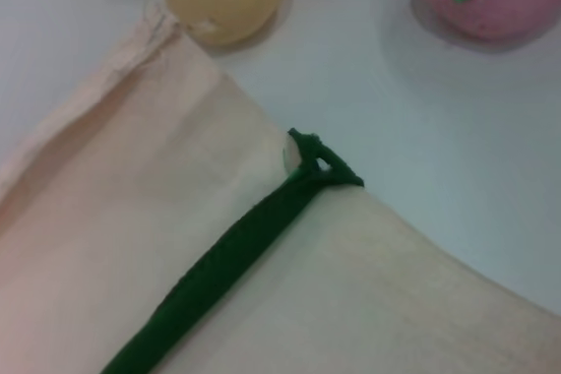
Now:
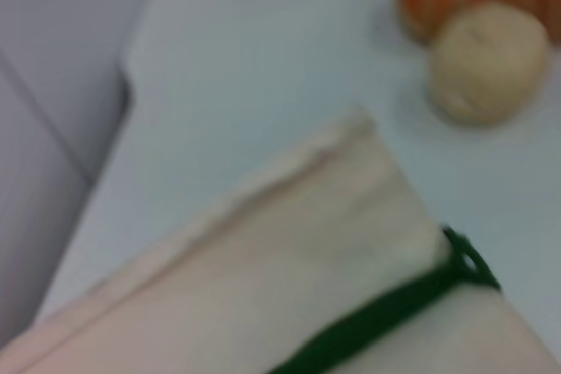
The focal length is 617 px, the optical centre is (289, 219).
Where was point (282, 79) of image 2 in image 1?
[10, 55]
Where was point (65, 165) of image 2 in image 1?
out of view
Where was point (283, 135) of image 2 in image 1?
[25, 117]
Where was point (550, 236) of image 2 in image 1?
[324, 134]
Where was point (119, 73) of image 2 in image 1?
out of view
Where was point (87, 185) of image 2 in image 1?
out of view
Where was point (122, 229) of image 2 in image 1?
out of view
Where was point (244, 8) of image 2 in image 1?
out of view
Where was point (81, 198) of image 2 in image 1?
out of view
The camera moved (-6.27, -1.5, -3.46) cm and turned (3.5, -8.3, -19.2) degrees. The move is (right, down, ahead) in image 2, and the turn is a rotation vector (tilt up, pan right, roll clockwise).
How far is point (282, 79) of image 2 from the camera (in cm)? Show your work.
Match in image 1: (10, 55)
Lens distortion: small
Corrected for the turn = (10, 55) rotated by (-3.5, 8.3, 19.2) degrees = (172, 38)
Shift in x = 172 - 282 = -110 px
Pixels from centre = 172 - 289 = -117 px
Depth = (focal length × move right - pixels from centre × move ahead) / shift = (617 × (-6.27) - (-117) × (-3.46)) / (-110) = (-3868.59 - 404.82) / (-110) = -4273.41 / (-110) = 38.8 cm
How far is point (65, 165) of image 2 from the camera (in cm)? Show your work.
Match in image 1: out of view, so can't triangulate
Depth by eye ≈ 38.5 cm
